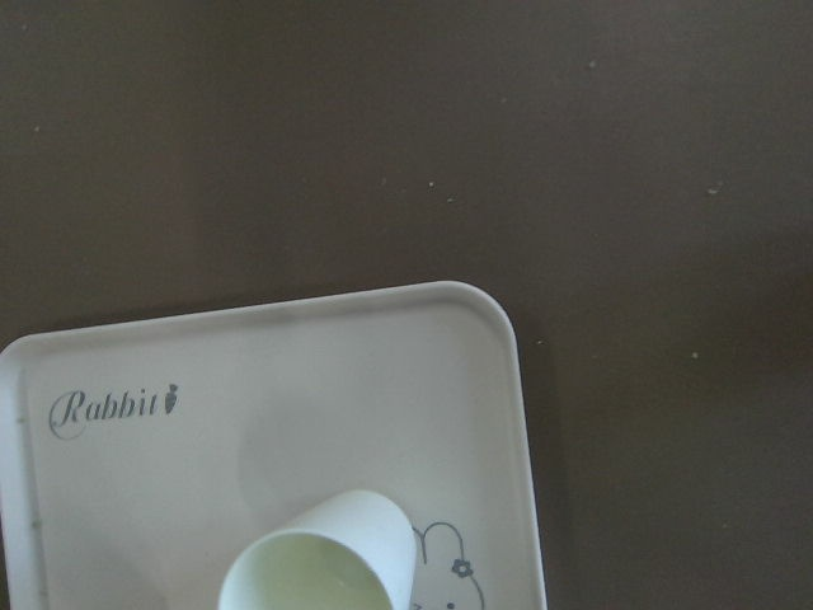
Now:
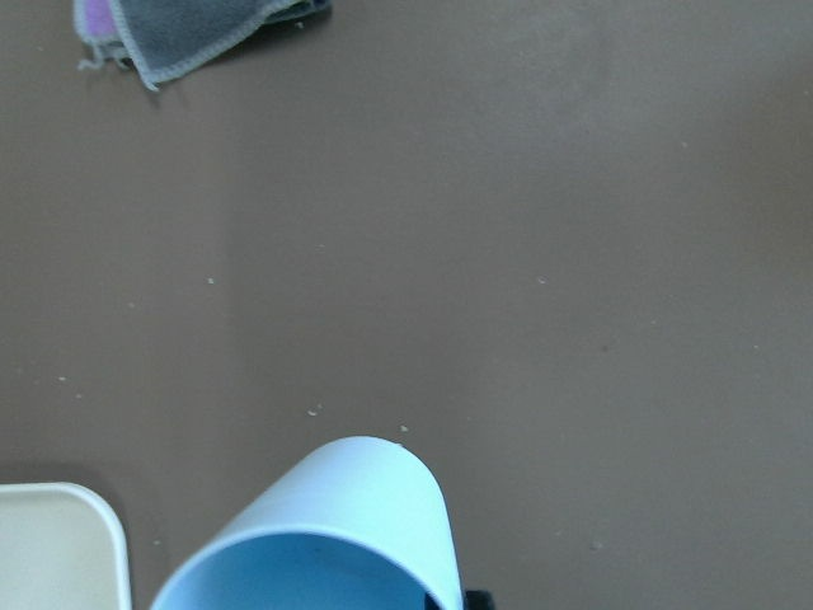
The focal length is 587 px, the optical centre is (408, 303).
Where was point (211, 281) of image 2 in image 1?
[588, 67]
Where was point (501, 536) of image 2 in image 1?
out of view
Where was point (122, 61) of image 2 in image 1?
out of view
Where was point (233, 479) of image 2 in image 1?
[624, 270]
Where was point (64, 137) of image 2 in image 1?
out of view
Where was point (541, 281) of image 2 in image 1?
out of view
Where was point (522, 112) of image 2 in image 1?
out of view
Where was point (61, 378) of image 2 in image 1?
[429, 185]
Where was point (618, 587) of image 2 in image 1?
out of view
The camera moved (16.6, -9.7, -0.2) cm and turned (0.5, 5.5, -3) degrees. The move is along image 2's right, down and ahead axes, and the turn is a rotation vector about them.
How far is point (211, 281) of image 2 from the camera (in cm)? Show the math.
Same point in image 1: (588, 67)
Lens distortion: small
Without the rotation = (588, 67) rotated by (-0.5, -5.5, 3) degrees = (539, 87)
Disparity in x = 539 - 211 = 328 px
Pixels from centre = 539 - 408 = 131 px
Depth = (focal length * move right - pixels from centre * move ahead) / disparity = (587 * 16.6 - 131 * (-0.2)) / 328 = (9744.2 - (-26.2)) / 328 = 9770.4 / 328 = 29.8 cm
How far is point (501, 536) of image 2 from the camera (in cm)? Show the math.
Same point in image 1: out of view, so can't triangulate
Estimated depth: about 28.1 cm
